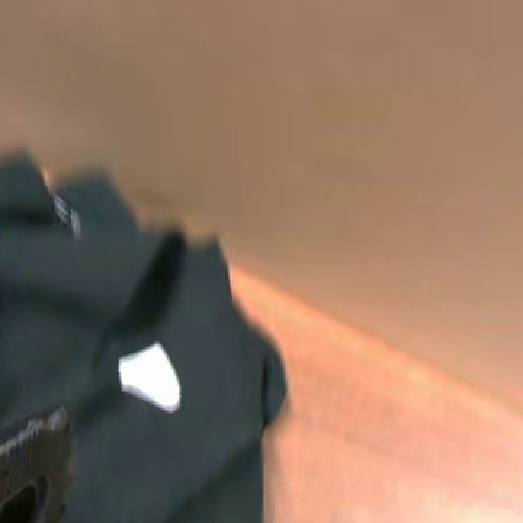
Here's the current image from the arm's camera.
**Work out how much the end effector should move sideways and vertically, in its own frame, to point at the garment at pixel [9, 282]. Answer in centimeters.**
left: 14.1 cm and down: 3.4 cm

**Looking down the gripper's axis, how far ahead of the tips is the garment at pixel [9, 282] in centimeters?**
about 12.5 cm

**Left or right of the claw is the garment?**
left

